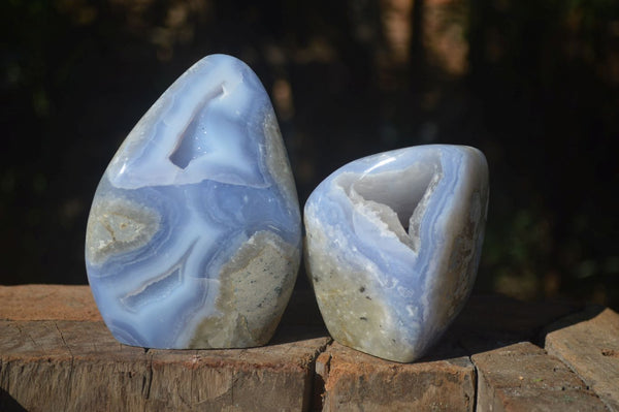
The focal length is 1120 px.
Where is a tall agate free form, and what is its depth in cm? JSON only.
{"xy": [197, 218], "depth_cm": 50.2}
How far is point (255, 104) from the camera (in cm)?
52.3
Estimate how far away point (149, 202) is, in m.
0.501
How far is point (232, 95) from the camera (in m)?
0.522
